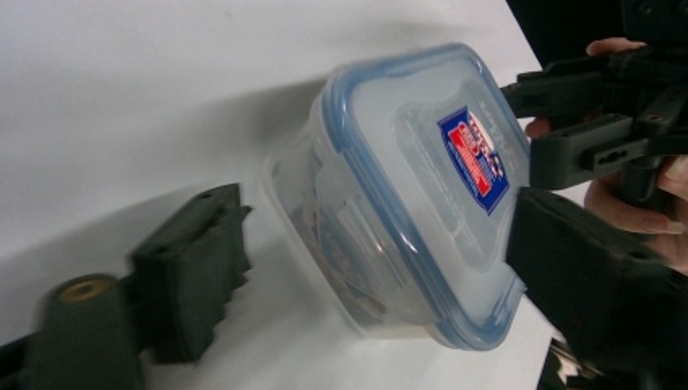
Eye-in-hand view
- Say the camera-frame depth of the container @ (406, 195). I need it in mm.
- 88mm
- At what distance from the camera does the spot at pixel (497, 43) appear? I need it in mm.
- 382mm
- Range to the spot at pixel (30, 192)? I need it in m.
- 0.085m
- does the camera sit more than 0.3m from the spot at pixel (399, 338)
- no
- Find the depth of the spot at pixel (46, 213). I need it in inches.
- 3.4in
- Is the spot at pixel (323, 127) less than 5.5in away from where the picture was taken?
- yes
